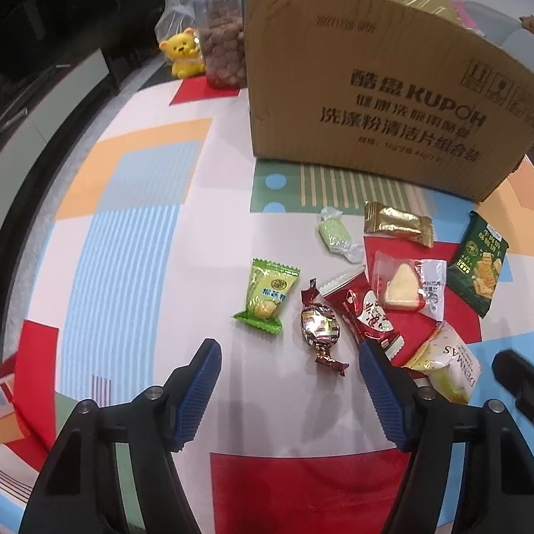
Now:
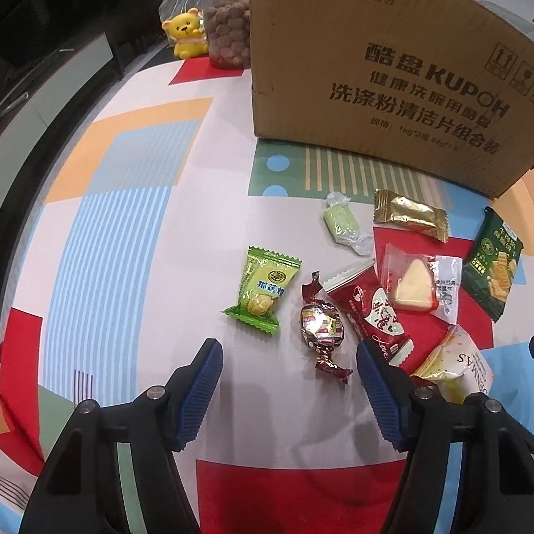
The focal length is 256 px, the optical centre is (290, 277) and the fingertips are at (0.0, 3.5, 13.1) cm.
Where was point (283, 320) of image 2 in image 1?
[285, 322]
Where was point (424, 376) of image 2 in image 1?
[413, 366]
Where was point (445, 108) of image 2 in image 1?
[426, 124]
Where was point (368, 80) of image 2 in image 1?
[354, 102]
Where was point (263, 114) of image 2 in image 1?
[260, 137]
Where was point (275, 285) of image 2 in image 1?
[278, 291]
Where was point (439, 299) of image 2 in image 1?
[425, 298]
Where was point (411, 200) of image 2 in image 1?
[397, 210]
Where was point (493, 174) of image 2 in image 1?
[475, 180]
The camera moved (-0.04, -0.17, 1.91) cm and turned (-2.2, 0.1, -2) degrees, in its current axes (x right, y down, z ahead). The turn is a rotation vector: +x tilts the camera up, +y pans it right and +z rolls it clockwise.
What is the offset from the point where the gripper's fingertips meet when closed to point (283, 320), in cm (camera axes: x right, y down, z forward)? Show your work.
Match in image 1: (285, 322)
Lens distortion: small
Corrected for the turn = (285, 322) rotated by (2.2, -0.1, 2) degrees = (283, 312)
Shift in y = 312 - 320 = -8 px, too small to triangulate
Depth: about 14.2 cm
Right of the camera = (x - centre x) * depth / focal length = (283 - 290) * 14.2 / 256 = -0.4 cm
Down from the camera = (y - centre y) * depth / focal length = (320 - 277) * 14.2 / 256 = 2.4 cm
Offset = (right, down, depth) - fingertips = (-0.4, 2.4, 14.2) - (0.0, 3.5, 13.1) = (-0.4, -1.1, 1.1) cm
Between the fingers? maybe
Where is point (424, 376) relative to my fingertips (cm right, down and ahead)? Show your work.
Match in image 1: (413, 366)
Lens distortion: too large to triangulate
Depth: about 11.2 cm
Right of the camera: about 6.9 cm
Down from the camera: about 5.1 cm
Offset = (right, down, depth) - fingertips = (6.9, 5.1, 11.2) - (0.0, 3.5, 13.1) = (6.9, 1.6, -1.9) cm
Between the fingers? no
